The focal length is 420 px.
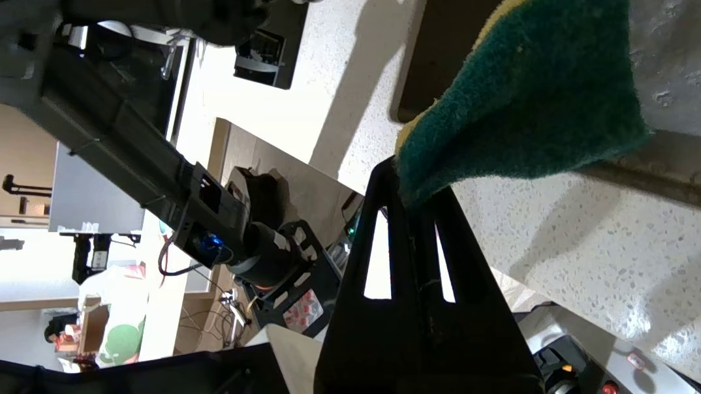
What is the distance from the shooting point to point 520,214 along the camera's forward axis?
35.3 centimetres

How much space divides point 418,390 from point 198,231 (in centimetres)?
51.3

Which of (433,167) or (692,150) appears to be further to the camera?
(692,150)

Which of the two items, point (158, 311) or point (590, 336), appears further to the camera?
point (158, 311)

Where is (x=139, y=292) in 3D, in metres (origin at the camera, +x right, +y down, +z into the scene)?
(-0.737, 0.334, 1.504)

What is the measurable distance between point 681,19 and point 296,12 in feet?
1.87

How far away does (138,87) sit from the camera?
1.26m

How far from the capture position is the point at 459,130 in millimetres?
99

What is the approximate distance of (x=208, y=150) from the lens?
118.3cm

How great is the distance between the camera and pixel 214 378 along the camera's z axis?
294 mm

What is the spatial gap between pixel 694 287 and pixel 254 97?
2.628 ft

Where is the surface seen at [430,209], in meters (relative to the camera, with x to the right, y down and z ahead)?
(0.020, 0.003, 0.102)

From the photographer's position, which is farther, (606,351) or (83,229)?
(83,229)

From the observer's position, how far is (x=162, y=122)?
1.34 meters

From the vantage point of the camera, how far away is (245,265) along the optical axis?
0.60 metres

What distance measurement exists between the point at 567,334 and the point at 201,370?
33.57 inches

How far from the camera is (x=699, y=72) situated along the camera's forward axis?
0.41m
